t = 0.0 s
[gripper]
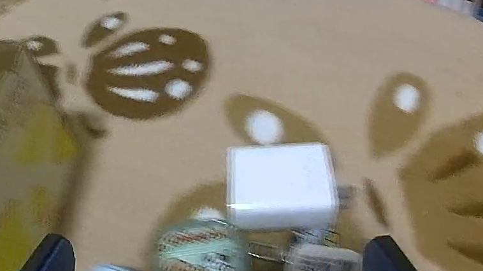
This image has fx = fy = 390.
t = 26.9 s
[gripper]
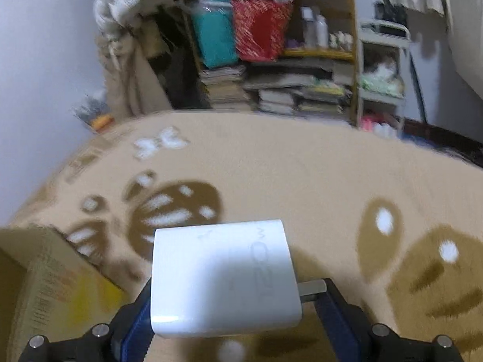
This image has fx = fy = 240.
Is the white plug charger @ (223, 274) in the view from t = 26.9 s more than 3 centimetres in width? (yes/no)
Yes.
